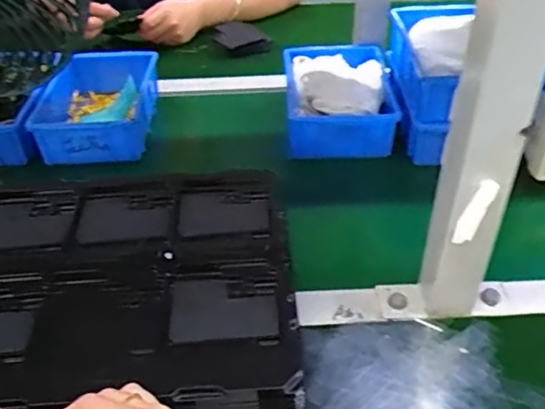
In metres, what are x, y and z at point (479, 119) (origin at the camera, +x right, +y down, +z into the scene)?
(0.144, -0.059, 0.404)

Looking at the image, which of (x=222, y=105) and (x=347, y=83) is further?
(x=222, y=105)

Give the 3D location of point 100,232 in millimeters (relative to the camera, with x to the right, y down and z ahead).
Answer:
(-171, 28, 578)

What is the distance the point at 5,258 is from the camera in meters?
0.553

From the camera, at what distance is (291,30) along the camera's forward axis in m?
1.046

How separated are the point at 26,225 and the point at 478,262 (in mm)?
432

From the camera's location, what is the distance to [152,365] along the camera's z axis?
0.463 metres

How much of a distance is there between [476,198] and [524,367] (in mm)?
159

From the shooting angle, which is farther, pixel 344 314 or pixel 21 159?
pixel 21 159

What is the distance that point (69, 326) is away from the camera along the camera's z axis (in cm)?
49.3

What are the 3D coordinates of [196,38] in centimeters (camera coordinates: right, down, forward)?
(-12.5, -27.4, 95.7)

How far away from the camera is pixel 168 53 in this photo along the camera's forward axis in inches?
37.90

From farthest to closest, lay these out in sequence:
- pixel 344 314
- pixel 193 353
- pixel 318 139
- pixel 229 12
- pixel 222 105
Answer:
pixel 229 12, pixel 222 105, pixel 318 139, pixel 344 314, pixel 193 353

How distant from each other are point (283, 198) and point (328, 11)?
49.5 centimetres

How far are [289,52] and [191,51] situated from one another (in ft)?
0.719

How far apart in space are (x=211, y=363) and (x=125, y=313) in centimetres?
9.6

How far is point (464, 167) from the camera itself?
42.8cm

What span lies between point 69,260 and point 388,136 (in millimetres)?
388

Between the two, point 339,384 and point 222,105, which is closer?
point 339,384

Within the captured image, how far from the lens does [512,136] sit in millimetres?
411

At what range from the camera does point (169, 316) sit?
49.0 cm

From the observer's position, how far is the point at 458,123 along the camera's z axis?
1.420 ft

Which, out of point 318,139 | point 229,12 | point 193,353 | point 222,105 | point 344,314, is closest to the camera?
point 193,353
